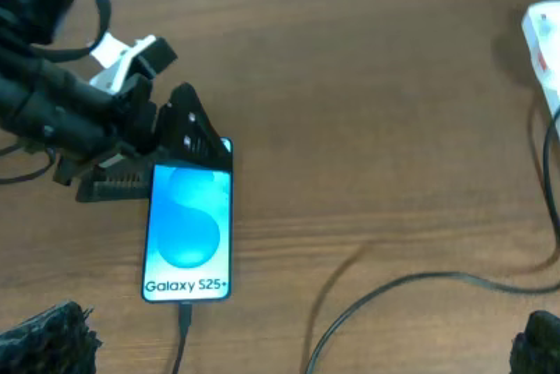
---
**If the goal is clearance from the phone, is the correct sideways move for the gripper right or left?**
right

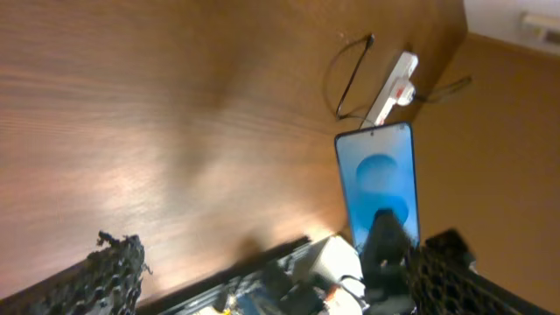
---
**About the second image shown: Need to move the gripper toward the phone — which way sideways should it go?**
right

